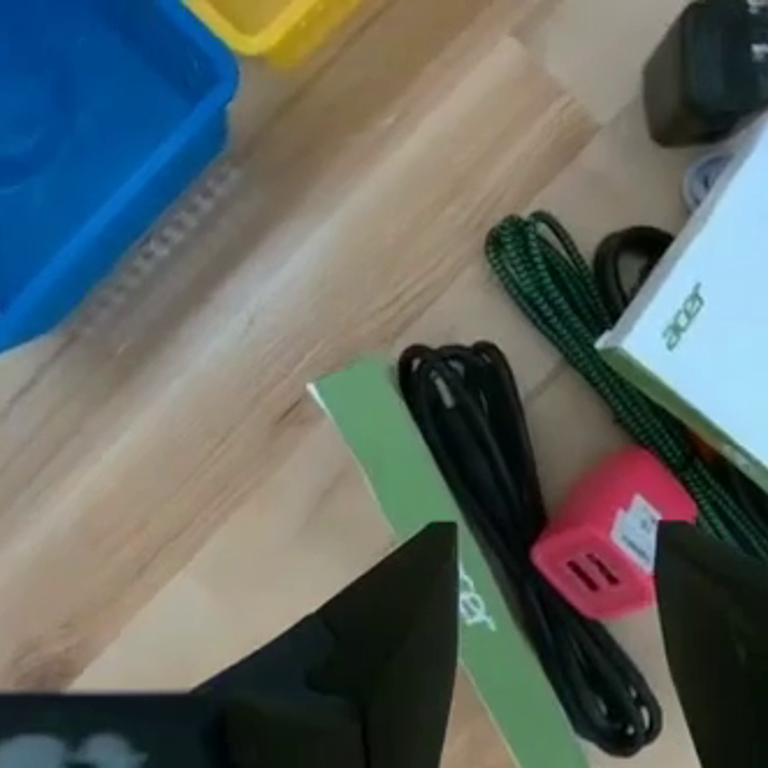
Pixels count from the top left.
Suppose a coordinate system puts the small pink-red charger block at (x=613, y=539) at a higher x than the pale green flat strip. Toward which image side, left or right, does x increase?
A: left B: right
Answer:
B
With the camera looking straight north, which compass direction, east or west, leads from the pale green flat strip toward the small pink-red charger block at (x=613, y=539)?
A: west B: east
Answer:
B
